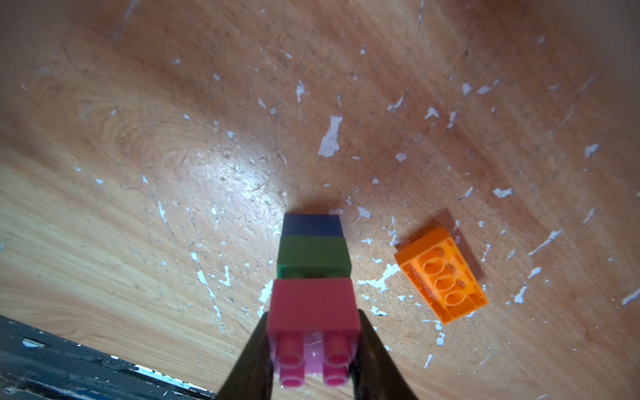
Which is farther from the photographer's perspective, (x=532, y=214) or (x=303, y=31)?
(x=532, y=214)

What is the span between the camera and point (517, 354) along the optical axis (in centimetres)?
19.3

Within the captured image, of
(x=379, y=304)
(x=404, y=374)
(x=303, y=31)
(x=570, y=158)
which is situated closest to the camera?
(x=303, y=31)

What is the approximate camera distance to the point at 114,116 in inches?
4.05

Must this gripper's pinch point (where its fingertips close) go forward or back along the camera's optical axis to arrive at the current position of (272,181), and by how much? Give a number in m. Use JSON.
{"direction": "forward", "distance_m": 0.024}

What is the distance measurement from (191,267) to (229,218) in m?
0.04

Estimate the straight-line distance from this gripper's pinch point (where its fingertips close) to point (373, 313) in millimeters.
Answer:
88

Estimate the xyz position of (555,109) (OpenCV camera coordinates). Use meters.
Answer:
(0.117, -0.038, 0.108)

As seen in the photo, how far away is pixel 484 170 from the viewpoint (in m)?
0.12

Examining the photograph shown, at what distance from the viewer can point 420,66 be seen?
0.322 ft

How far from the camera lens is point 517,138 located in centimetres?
11.3

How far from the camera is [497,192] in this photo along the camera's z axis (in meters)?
0.13

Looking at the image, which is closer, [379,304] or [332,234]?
[332,234]

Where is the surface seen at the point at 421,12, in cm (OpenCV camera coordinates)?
(4.4, -6.9, 9.0)

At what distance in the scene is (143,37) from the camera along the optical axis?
0.297ft

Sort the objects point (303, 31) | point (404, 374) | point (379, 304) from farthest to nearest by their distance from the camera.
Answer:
point (404, 374), point (379, 304), point (303, 31)

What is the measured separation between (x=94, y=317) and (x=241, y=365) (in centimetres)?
16.5

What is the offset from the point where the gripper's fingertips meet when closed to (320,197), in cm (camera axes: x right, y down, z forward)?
(0.3, -4.9, 2.8)

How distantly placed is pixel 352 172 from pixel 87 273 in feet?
0.57

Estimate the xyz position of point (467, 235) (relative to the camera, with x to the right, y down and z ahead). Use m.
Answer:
(0.095, 0.023, 0.138)

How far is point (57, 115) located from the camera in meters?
0.10

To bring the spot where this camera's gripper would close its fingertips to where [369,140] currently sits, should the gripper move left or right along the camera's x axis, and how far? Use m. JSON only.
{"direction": "right", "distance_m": 0.027}

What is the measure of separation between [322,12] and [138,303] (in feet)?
0.64

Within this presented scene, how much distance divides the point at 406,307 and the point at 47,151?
226mm

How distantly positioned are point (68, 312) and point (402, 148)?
0.24 m

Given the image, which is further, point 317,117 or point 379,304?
point 379,304

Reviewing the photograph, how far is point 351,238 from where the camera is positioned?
0.14 metres
